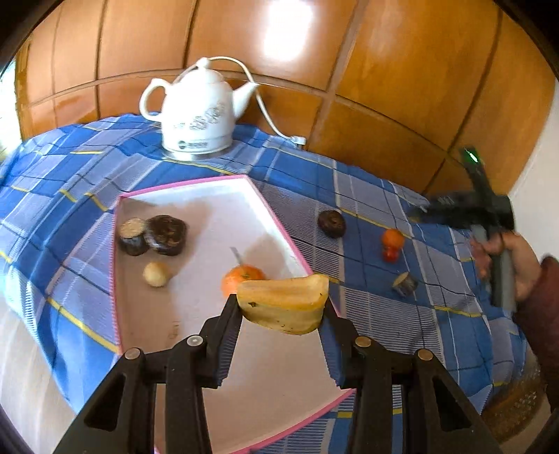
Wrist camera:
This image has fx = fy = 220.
Query: If the dark fruit near (x=331, y=221) and the white electric kettle near (x=201, y=109) were packed in a box in reverse order from how the photo shows them, which side would the dark fruit near (x=331, y=221) be on, left or right?
Result: left
Query: If a robot misplaced the white electric kettle near (x=201, y=109) onto the dark fruit near (x=331, y=221)'s location, which direction in the image fixes it, right or left?
Result: left
Query: If you slide a sheet of paper up over the printed photo from its bottom edge, which of the dark fruit near (x=331, y=221) or the white electric kettle near (x=201, y=109) gets hidden first?
Result: the dark fruit
